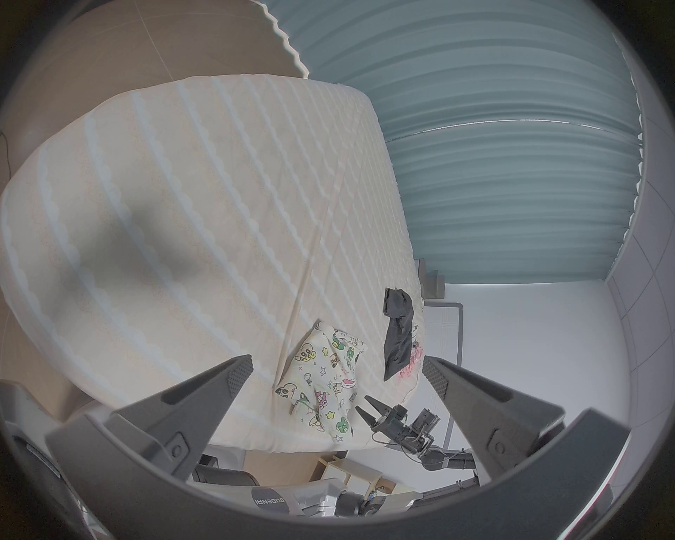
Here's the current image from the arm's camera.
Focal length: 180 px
Query: Quick one: depth of the surface at (288, 344), in meters? Reply in plain English.
Result: Maybe 0.340 m.
Query: Quick one: depth of the surface at (280, 219), in meters? Reply in plain English.
Result: Maybe 0.335 m.
Query: Quick one: depth of the surface at (255, 192), in meters? Reply in plain English.
Result: Maybe 0.287 m.
Query: Quick one: depth of the surface at (458, 190), in meters? Reply in plain English.
Result: Maybe 1.218 m.
Query: Quick one: depth of the surface at (224, 258), in meters? Reply in plain English.
Result: Maybe 0.241 m.
Query: Quick one: depth of the surface at (419, 398), in meters? Reply in plain English.
Result: Maybe 1.248 m.
